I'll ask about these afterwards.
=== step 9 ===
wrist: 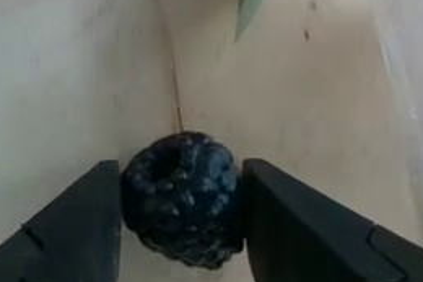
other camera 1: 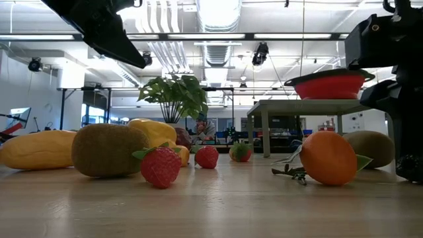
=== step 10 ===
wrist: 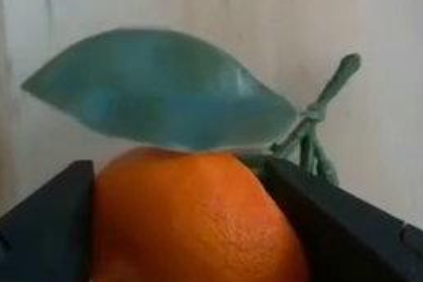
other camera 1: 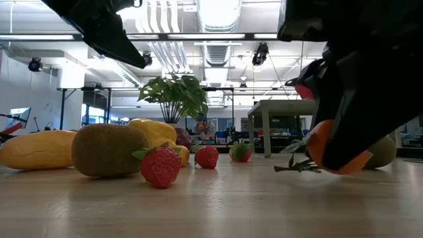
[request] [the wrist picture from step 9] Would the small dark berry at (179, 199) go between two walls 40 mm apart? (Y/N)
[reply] Y
